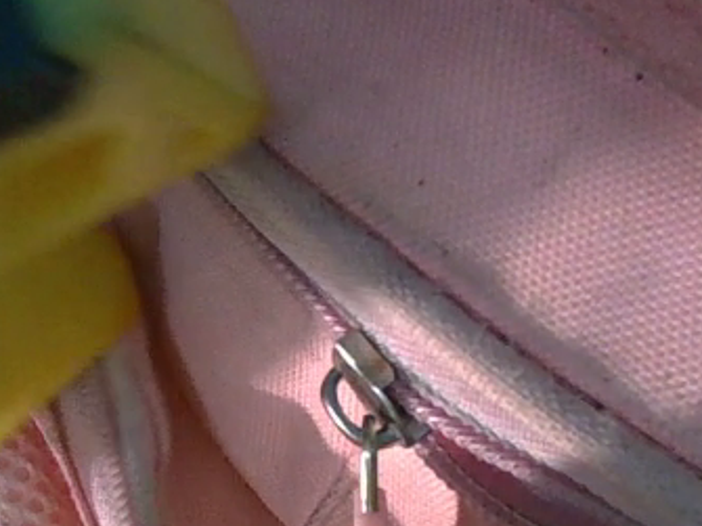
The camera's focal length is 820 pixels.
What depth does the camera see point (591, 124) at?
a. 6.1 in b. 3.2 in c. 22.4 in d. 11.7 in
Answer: b. 3.2 in
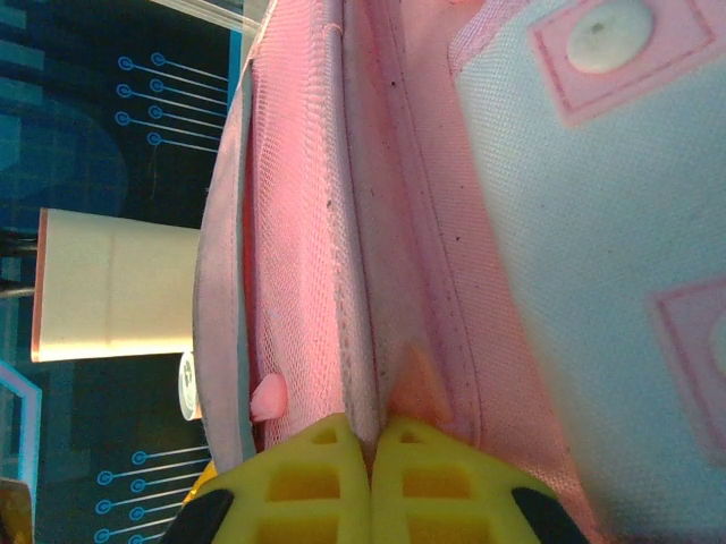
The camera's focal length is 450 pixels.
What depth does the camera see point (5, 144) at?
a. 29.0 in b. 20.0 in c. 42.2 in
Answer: b. 20.0 in
